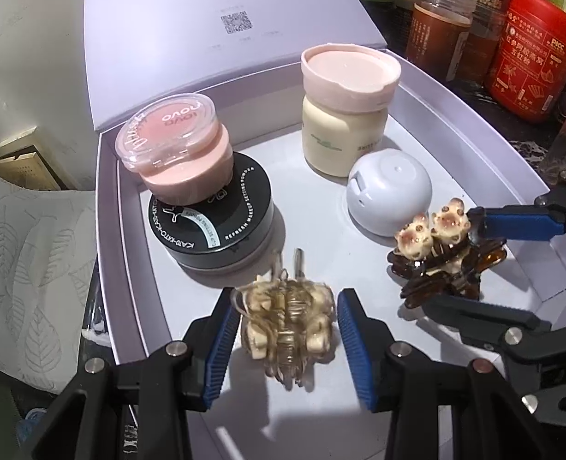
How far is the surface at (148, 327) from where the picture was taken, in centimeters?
approximately 11.8 centimeters

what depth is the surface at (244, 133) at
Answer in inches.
approximately 7.8 inches

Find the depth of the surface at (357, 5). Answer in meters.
approximately 0.177 meters

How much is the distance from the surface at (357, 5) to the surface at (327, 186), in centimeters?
approximately 16.3 centimeters

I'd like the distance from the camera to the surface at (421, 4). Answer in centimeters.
approximately 17.5 centimeters

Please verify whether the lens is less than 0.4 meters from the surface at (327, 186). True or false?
true

